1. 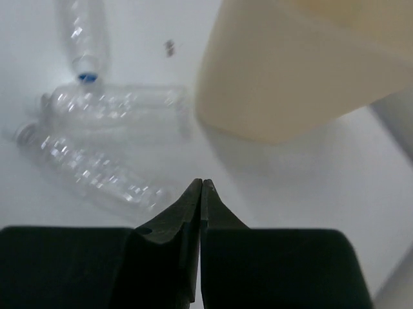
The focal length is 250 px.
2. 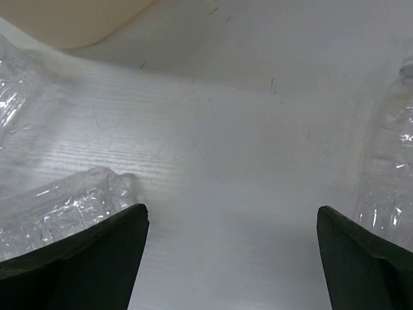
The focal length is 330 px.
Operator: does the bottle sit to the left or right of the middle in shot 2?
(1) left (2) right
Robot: 2
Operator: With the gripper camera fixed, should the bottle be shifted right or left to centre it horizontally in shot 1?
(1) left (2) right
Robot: 2
